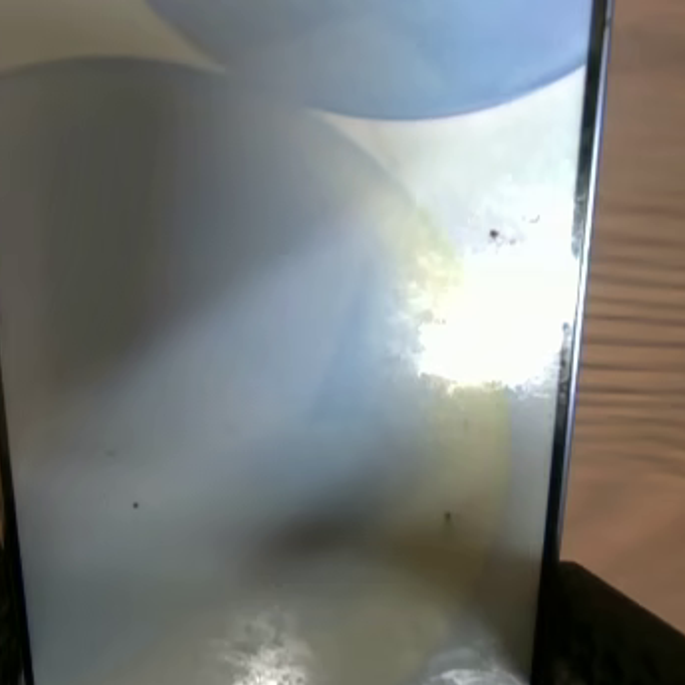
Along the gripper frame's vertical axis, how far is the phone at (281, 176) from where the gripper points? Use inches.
Up 2.3 inches
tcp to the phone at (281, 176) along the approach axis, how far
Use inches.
0.3 inches
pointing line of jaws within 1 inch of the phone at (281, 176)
No
